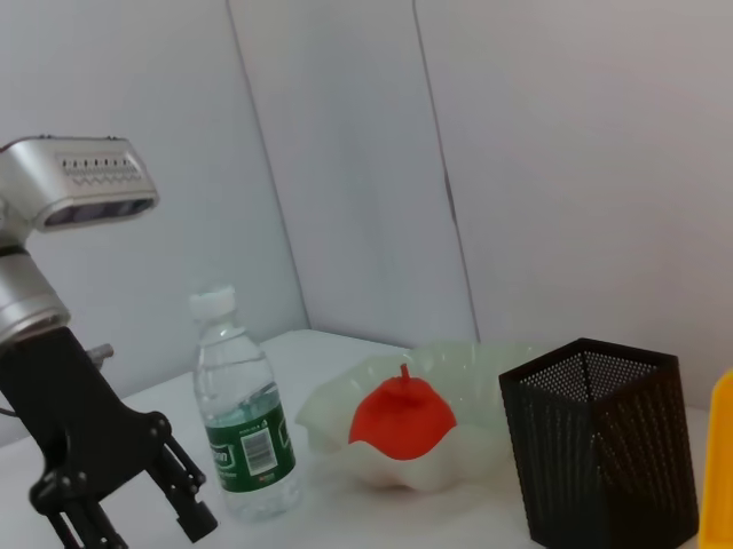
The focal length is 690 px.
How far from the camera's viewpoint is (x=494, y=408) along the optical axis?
61.1 cm

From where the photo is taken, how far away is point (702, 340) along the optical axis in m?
0.532

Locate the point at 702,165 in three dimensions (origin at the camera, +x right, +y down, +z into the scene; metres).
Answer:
(0.230, -0.078, 0.490)

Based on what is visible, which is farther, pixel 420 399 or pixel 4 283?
pixel 420 399

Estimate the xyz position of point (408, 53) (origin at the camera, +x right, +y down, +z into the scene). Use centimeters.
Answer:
(3.4, -22.6, 70.5)

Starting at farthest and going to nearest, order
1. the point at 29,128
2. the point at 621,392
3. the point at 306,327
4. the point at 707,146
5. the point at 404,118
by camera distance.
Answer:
the point at 306,327 > the point at 29,128 > the point at 404,118 > the point at 707,146 > the point at 621,392

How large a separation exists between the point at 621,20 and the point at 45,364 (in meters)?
0.442

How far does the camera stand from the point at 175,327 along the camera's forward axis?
3.233 ft

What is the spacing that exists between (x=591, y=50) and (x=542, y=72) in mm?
51

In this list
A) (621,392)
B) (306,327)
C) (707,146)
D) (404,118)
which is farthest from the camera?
(306,327)

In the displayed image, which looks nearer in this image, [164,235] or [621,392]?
[621,392]

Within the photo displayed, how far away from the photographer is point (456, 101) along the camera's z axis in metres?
0.668

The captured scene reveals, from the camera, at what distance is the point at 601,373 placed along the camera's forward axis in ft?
1.416

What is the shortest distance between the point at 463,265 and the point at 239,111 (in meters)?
0.466

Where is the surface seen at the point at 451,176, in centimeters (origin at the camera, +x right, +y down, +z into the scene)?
(7.9, -10.2, 70.7)

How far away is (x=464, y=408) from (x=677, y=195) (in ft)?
0.845

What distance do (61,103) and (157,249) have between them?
8.66 inches

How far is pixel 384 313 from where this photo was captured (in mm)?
900

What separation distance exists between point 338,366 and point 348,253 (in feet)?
0.525

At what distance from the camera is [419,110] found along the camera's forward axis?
28.21 inches

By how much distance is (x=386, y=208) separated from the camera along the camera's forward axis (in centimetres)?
82.2

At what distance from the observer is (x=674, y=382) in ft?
1.253

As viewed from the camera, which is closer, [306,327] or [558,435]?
[558,435]
